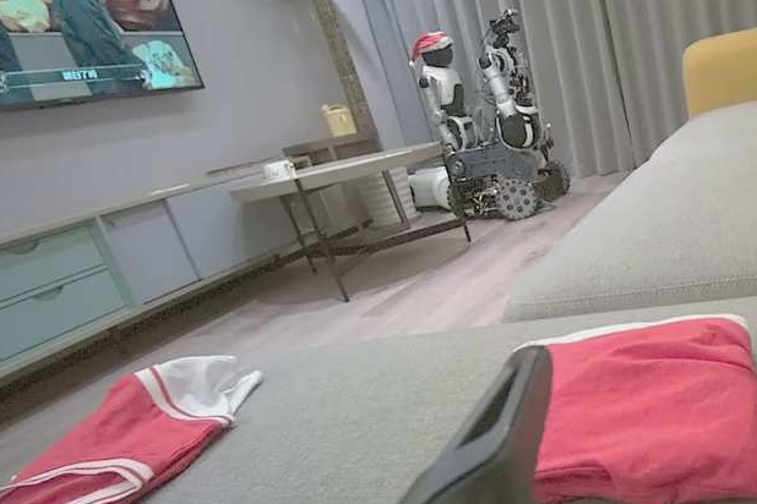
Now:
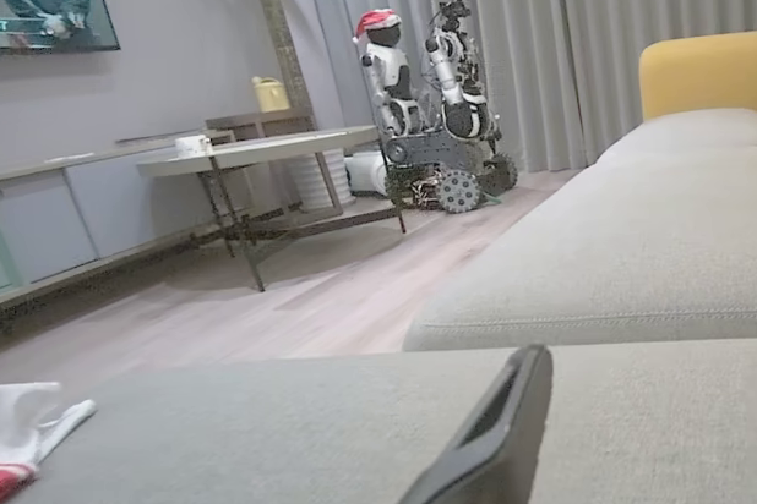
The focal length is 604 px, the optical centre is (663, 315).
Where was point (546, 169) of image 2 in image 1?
[596, 173]
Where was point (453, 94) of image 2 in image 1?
[507, 107]
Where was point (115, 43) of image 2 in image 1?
[200, 82]
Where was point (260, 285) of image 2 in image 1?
[345, 296]
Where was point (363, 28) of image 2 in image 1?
[418, 52]
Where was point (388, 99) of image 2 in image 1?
[445, 117]
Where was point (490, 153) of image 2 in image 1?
[544, 161]
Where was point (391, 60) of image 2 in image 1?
[446, 80]
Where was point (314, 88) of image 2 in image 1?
[376, 112]
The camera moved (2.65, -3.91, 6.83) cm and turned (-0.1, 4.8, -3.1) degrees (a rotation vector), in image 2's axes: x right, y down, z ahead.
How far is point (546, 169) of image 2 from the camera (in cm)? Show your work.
Same point in image 1: (596, 173)
Lens distortion: small
Corrected for the turn = (596, 173) rotated by (0.1, -4.8, 3.1) degrees = (552, 165)
Disparity in x = 552 - 546 = 6 px, too small to triangulate
Estimated depth ~ 387.4 cm
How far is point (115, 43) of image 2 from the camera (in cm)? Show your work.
Same point in image 1: (200, 82)
Lens distortion: too large to triangulate
Estimated depth ~ 233.5 cm
